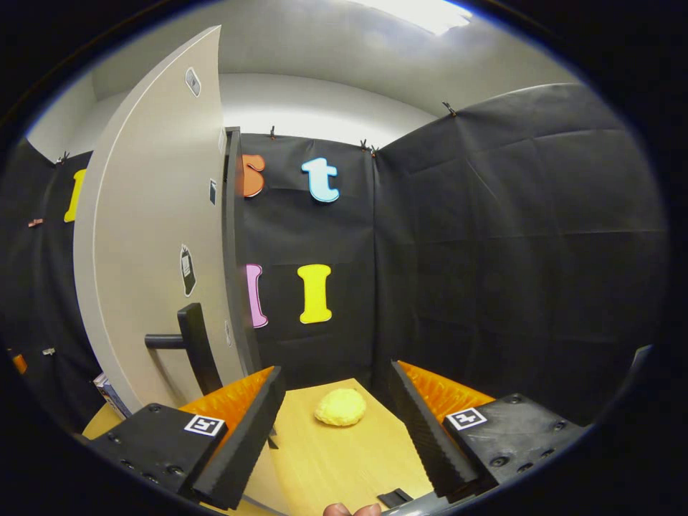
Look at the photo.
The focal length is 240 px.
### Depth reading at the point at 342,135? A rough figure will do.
The distance between the camera and the point at 342,135 comes out to 123cm.

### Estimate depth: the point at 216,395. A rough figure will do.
From where the picture was taken, the point at 216,395 is about 9cm away.

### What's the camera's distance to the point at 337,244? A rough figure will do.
From the lens, the point at 337,244 is about 114cm away.

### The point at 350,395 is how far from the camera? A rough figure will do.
Looking through the camera, the point at 350,395 is about 67cm away.

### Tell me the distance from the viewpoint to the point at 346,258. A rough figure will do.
From the lens, the point at 346,258 is about 116cm away.

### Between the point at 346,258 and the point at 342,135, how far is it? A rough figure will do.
The Euclidean distance from the point at 342,135 to the point at 346,258 measures 86cm.

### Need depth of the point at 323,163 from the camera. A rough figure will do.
Along the camera's viewing axis, the point at 323,163 is 111cm out.

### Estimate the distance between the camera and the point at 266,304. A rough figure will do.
Relative to the camera, the point at 266,304 sits at a depth of 99cm.

